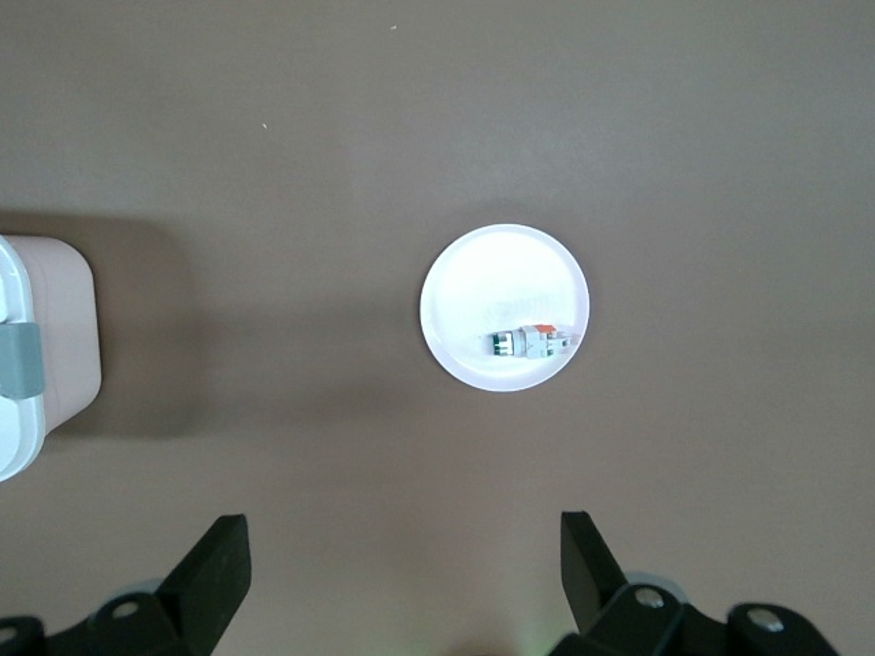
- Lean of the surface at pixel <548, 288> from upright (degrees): 89
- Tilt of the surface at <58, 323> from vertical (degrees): 12
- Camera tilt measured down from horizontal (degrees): 79
